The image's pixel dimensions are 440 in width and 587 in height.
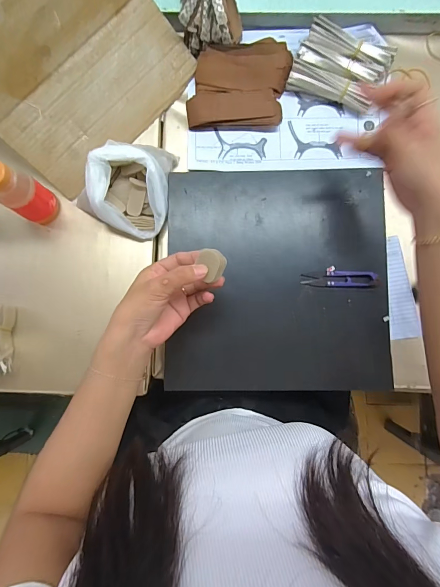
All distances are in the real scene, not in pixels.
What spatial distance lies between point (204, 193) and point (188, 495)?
36.3 cm

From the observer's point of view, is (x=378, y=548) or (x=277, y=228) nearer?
(x=378, y=548)

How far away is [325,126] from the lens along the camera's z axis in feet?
1.57

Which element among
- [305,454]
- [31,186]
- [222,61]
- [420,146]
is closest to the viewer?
[305,454]

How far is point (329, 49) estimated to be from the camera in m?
0.46

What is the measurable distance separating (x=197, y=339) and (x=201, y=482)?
20.6cm

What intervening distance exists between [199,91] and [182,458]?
19.30 inches

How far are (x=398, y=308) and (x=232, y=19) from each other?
47.0cm

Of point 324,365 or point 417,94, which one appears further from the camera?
point 324,365

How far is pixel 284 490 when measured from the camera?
0.22 m

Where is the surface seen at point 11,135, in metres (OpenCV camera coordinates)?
(-0.277, -0.211, 0.431)

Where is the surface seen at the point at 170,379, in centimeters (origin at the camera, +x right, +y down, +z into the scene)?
(-6.5, 11.4, 43.2)

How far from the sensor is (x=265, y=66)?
46.5cm

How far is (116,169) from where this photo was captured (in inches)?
17.96

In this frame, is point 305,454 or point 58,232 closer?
point 305,454

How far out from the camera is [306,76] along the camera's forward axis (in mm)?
457

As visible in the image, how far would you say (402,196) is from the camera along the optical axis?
352mm

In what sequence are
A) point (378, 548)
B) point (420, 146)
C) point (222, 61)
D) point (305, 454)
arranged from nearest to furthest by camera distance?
point (378, 548)
point (305, 454)
point (420, 146)
point (222, 61)

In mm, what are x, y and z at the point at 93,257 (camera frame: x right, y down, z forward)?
(-184, -53, 471)

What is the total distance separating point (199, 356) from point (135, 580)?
256 mm

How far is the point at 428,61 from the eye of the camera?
484mm

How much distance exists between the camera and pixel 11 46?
394mm

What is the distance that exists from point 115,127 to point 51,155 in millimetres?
99
